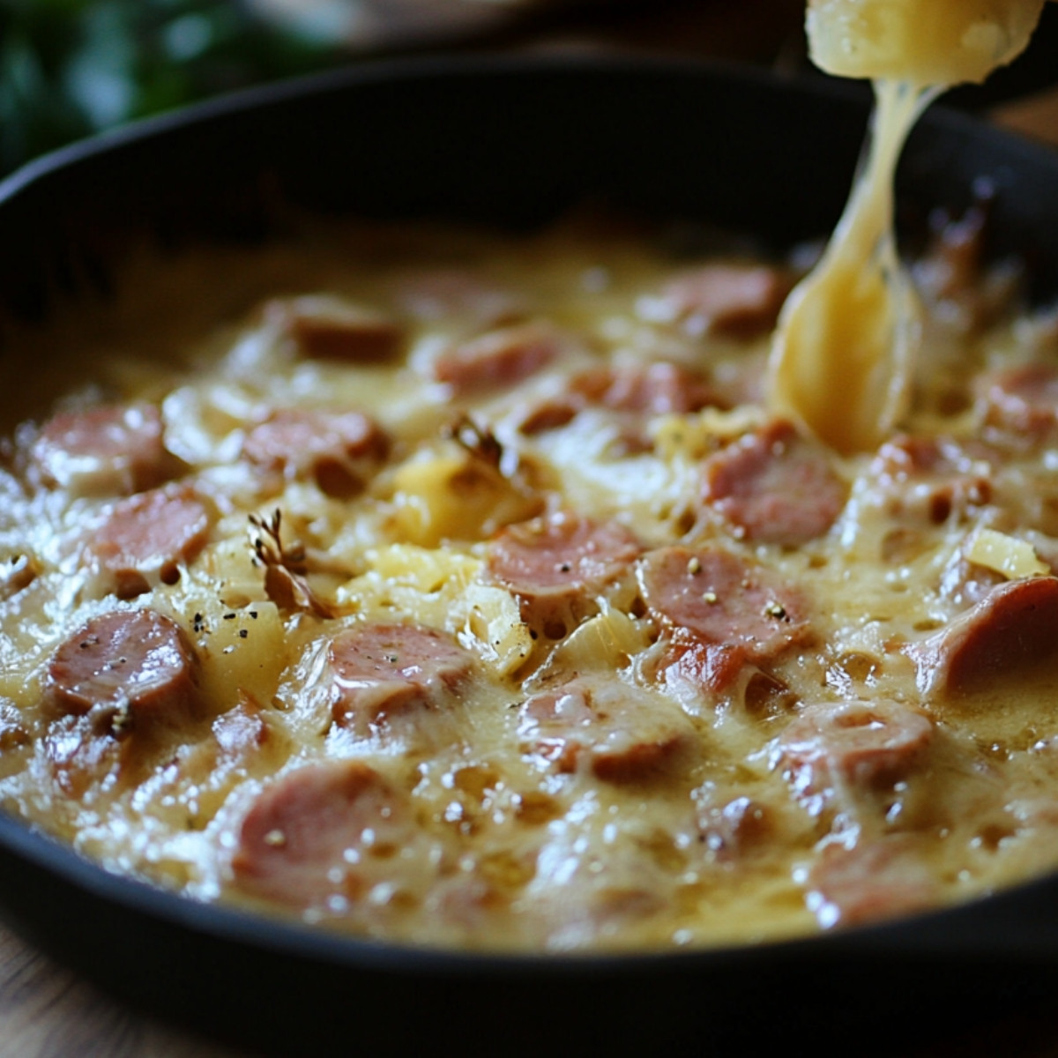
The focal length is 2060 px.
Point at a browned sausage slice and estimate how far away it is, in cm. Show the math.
Pixel: (321, 835)
Edge pixels: (234, 873), (403, 799)
Size in pixels = √((403 - 234)² + (873 - 799)²) = 184 px
Actual size ≈ 3.1 cm
Depth = focal length × actual size / size in pixels = 2060 × 3.1 / 184 = 34.7 cm
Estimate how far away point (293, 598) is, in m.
0.394
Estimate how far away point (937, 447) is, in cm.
43.2
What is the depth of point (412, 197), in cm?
51.9
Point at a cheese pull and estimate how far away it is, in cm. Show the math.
Pixel: (853, 307)
Edge pixels: (829, 443), (895, 81)
Size in pixels = √((895 - 829)² + (443 - 81)²) = 368 px
Actual size ≈ 8.0 cm
Depth = focal length × actual size / size in pixels = 2060 × 8.0 / 368 = 44.8 cm
